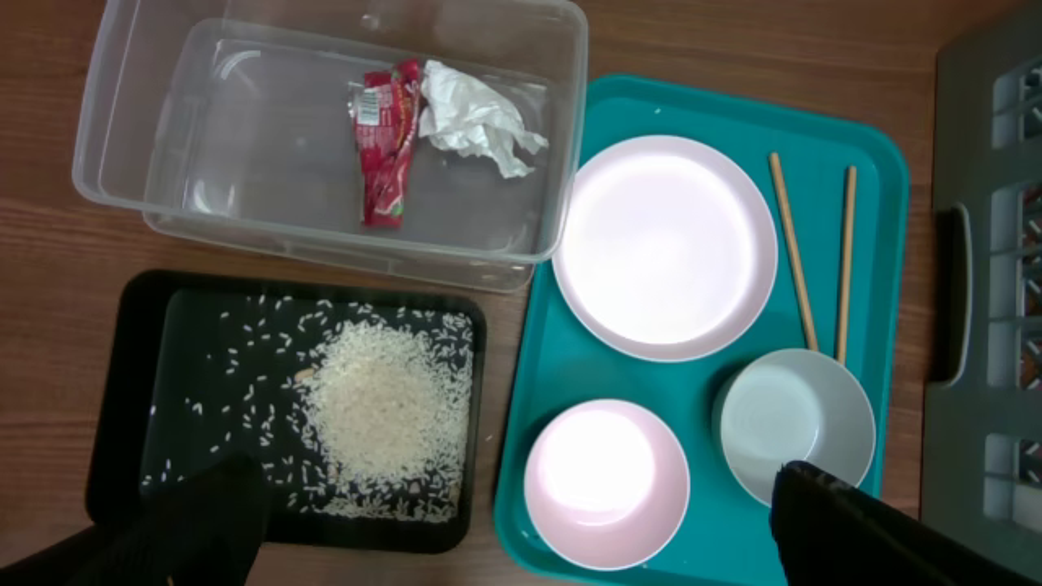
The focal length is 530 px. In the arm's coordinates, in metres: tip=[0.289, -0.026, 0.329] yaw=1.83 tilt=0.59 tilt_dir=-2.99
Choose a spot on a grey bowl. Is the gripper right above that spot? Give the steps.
Grey bowl: pixel (800, 427)
Going straight down, the gripper lands at: (490, 390)
Error right in the picture ~ 0.256 m
Error up in the picture ~ -0.028 m
Picture right, in the arm's axes = (cos(yaw), sin(yaw)) = (cos(1.83), sin(1.83)) = (-0.256, 0.967)
Picture up, in the arm's axes = (-sin(yaw), cos(yaw)) = (-0.967, -0.256)
Move = error right * picture right + error up * picture up = 0.256 * (-0.256, 0.967) + (-0.028) * (-0.967, -0.256) = (-0.038, 0.255) m
New position = tip + move = (0.289, -0.026) + (-0.038, 0.255) = (0.251, 0.229) m
Distance to move = sqrt((-0.038)**2 + 0.255**2) = 0.258 m
Lined up (within 0.02 m)? 0.258 >= 0.02, so no
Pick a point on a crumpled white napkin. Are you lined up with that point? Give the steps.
Crumpled white napkin: pixel (472, 119)
Going straight down, the gripper lands at: (490, 390)
Error right in the picture ~ -0.019 m
Error up in the picture ~ 0.203 m
Picture right, in the arm's axes = (cos(yaw), sin(yaw)) = (cos(1.83), sin(1.83)) = (-0.256, 0.967)
Picture up, in the arm's axes = (-sin(yaw), cos(yaw)) = (-0.967, -0.256)
Move = error right * picture right + error up * picture up = -0.019 * (-0.256, 0.967) + 0.203 * (-0.967, -0.256) = (-0.191, -0.070) m
New position = tip + move = (0.289, -0.026) + (-0.191, -0.070) = (0.098, -0.096) m
Distance to move = sqrt((-0.191)**2 + (-0.070)**2) = 0.203 m
Lined up (within 0.02 m)? 0.203 >= 0.02, so no
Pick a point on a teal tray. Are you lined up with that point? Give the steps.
Teal tray: pixel (684, 100)
Going straight down, the gripper lands at: (490, 390)
Error right in the picture ~ 0.161 m
Error up in the picture ~ 0.250 m
Picture right, in the arm's axes = (cos(yaw), sin(yaw)) = (cos(1.83), sin(1.83)) = (-0.256, 0.967)
Picture up, in the arm's axes = (-sin(yaw), cos(yaw)) = (-0.967, -0.256)
Move = error right * picture right + error up * picture up = 0.161 * (-0.256, 0.967) + 0.250 * (-0.967, -0.256) = (-0.283, 0.092) m
New position = tip + move = (0.289, -0.026) + (-0.283, 0.092) = (0.006, 0.066) m
Distance to move = sqrt((-0.283)**2 + 0.092**2) = 0.298 m
Lined up (within 0.02 m)? 0.298 >= 0.02, so no
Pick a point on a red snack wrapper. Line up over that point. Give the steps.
Red snack wrapper: pixel (383, 155)
Going straight down, the gripper lands at: (490, 390)
Error right in the picture ~ -0.091 m
Error up in the picture ~ 0.188 m
Picture right, in the arm's axes = (cos(yaw), sin(yaw)) = (cos(1.83), sin(1.83)) = (-0.256, 0.967)
Picture up, in the arm's axes = (-sin(yaw), cos(yaw)) = (-0.967, -0.256)
Move = error right * picture right + error up * picture up = -0.091 * (-0.256, 0.967) + 0.188 * (-0.967, -0.256) = (-0.158, -0.136) m
New position = tip + move = (0.289, -0.026) + (-0.158, -0.136) = (0.131, -0.162) m
Distance to move = sqrt((-0.158)**2 + (-0.136)**2) = 0.208 m
Lined up already (within 0.02 m)? 0.208 >= 0.02, so no
